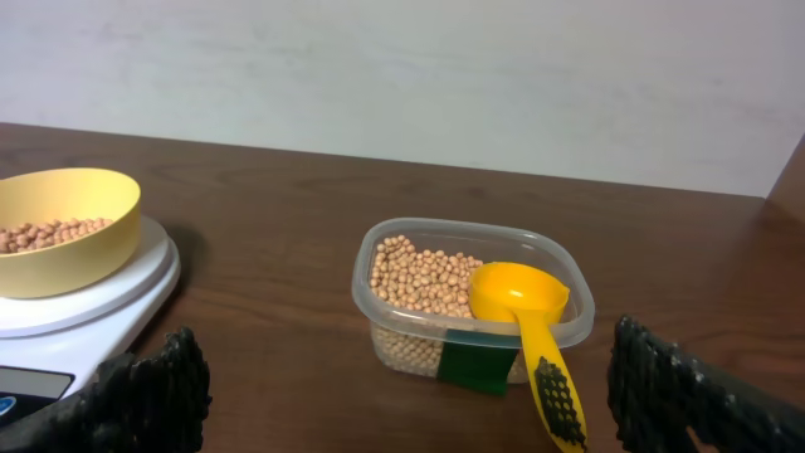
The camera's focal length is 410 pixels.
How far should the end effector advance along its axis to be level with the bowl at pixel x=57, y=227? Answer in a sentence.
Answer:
To be level with the bowl at pixel x=57, y=227, the gripper must still advance 22.0 cm.
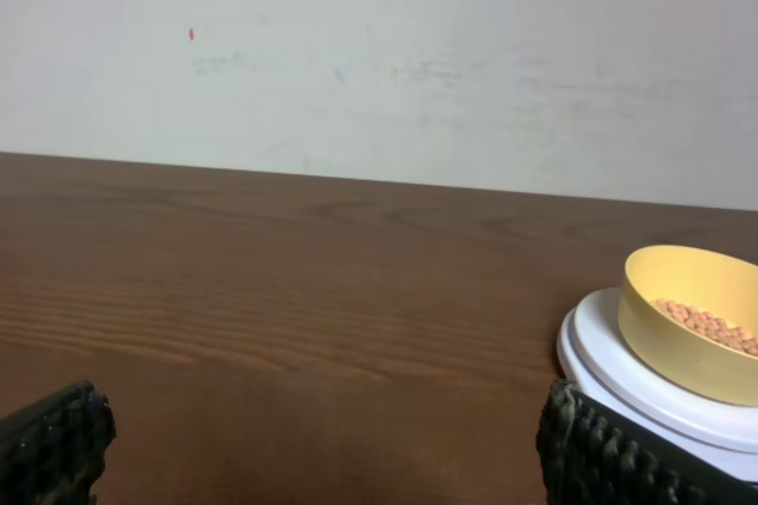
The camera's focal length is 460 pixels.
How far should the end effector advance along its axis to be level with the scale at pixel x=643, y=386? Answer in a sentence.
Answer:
To be level with the scale at pixel x=643, y=386, the gripper must still advance 14.0 cm.
